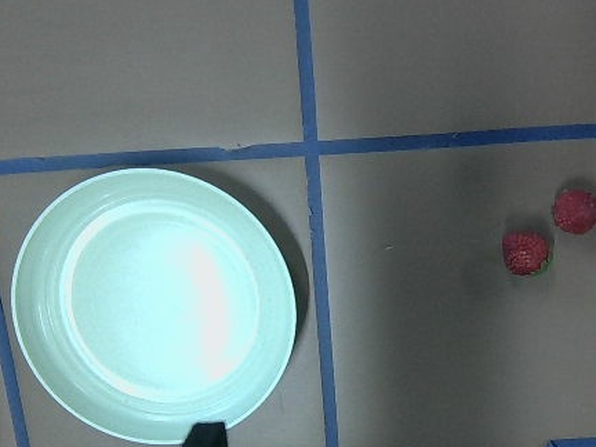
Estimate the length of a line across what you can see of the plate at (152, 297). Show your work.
Physical size ≈ 19.8 cm
Edge pixels: (21, 346), (284, 263)
Size in pixels = √((284 − 21)² + (346 − 263)²) = 276 px
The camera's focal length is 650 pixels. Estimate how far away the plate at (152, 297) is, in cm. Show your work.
Distance from the camera = focal length × physical size / size in pixels = 650 × 19.8 / 276 = 46.6 cm
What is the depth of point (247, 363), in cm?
47.7
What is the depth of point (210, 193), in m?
0.441
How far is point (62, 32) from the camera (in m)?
0.432
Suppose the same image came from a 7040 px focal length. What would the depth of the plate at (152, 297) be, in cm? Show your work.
Distance from the camera = focal length × physical size / size in pixels = 7040 × 19.8 / 276 = 505.0 cm
